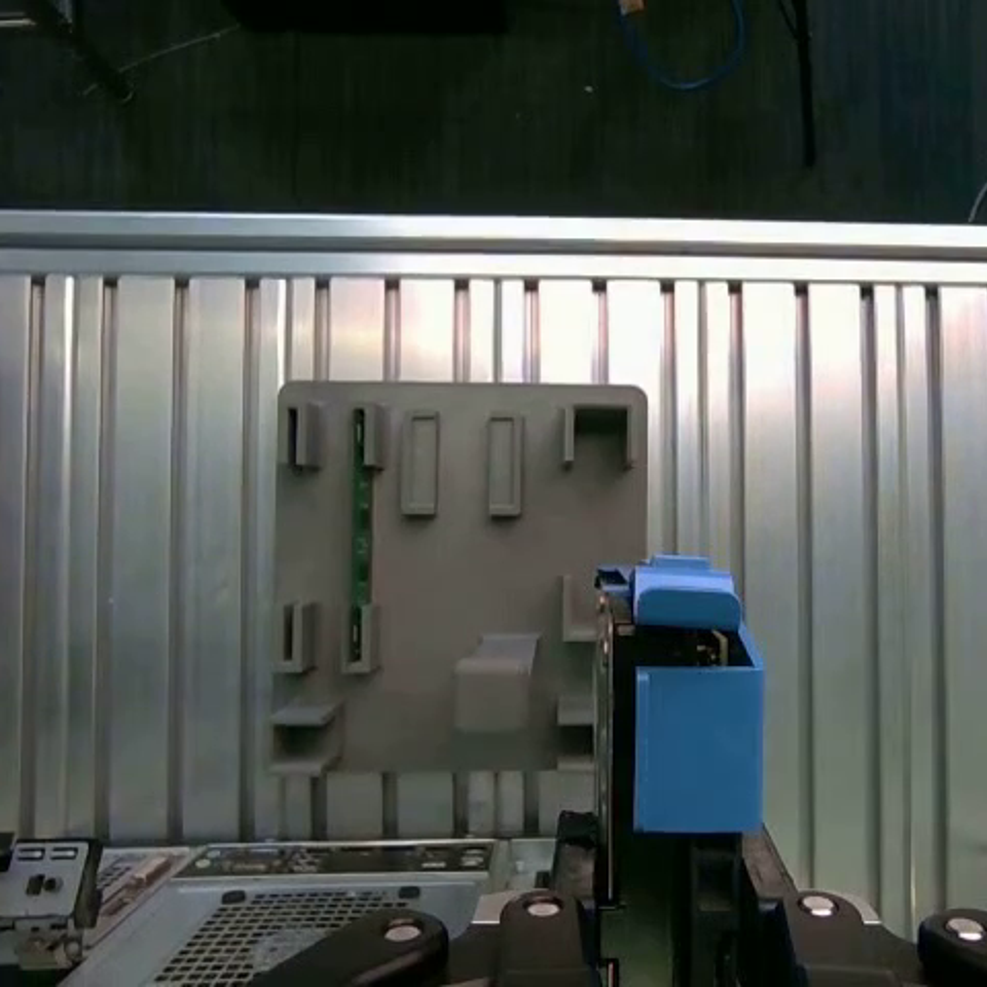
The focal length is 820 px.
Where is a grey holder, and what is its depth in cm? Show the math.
Pixel: (453, 513)
Edges: (457, 769), (462, 385)
Size in pixels = sqrt((462 - 457)^2 + (769 - 385)^2) = 384 px
Real size ≈ 21.4 cm
Distance from the camera = focal length * real size / size in pixels = 820 * 21.4 / 384 = 45.7 cm
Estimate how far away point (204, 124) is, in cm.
127.8
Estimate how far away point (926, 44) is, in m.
1.342
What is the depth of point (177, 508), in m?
0.453
